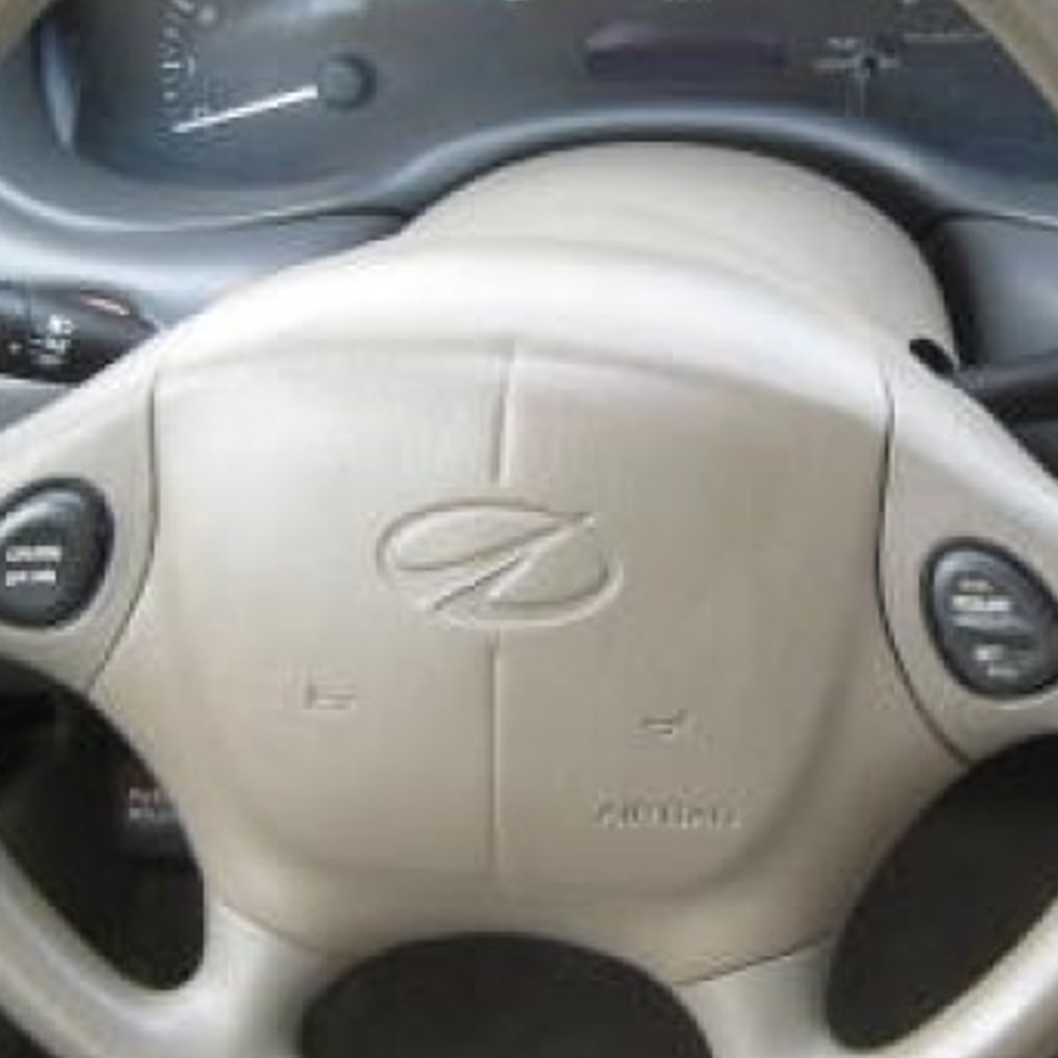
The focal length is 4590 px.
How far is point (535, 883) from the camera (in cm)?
124.7
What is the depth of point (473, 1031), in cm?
192.0
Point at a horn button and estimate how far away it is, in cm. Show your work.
Position in the image: (529, 627)
Endpoints: (137, 615), (889, 646)
Span in the image = √((889 − 137)² + (646 − 615)²) = 753 px
True span ≈ 19.8 cm
Depth = focal length × true span / span in the image = 4590 × 19.8 / 753 = 120.7 cm
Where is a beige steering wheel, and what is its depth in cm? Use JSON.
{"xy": [550, 547], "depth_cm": 118.9}
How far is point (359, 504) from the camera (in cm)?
119.4
